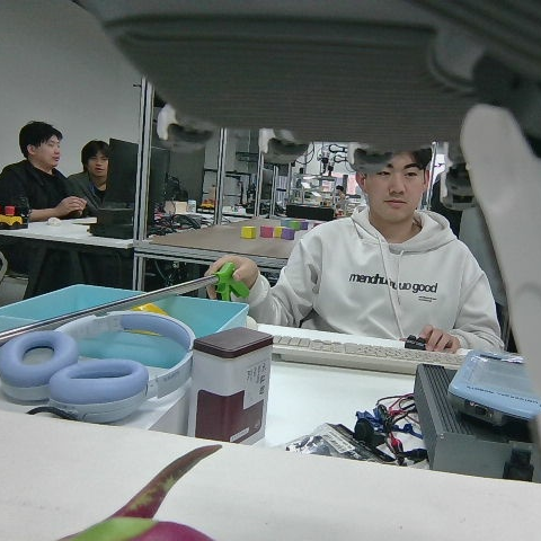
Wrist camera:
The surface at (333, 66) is 10.8 inches above the table.
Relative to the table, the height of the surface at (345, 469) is 0.0 inches.
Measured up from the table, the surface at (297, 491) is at 0.0 inches.
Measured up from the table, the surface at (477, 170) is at 10.3 inches.
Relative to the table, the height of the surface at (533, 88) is 10.7 inches.
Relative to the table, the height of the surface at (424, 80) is 10.8 inches.
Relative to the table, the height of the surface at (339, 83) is 10.7 inches.
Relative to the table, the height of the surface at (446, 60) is 10.9 inches.
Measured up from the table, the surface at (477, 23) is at 10.9 inches.
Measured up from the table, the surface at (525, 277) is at 9.7 inches.
